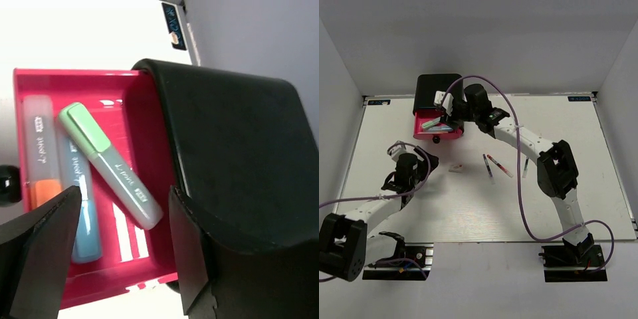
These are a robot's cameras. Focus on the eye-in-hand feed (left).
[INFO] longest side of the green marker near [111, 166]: 11 cm.
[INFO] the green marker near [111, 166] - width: 2 cm.
